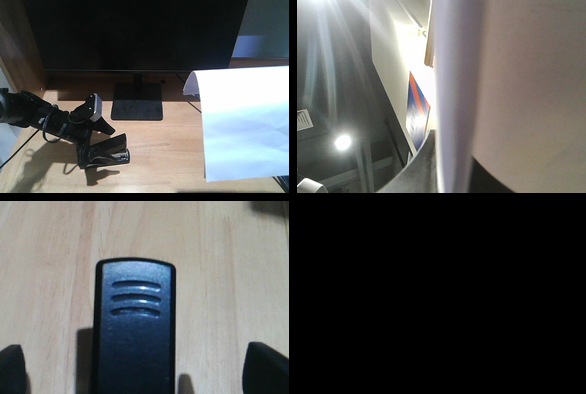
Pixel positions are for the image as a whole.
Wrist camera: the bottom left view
Robot, is the stapler at (135, 351) under 0.028 m from your finger tips? -> Yes
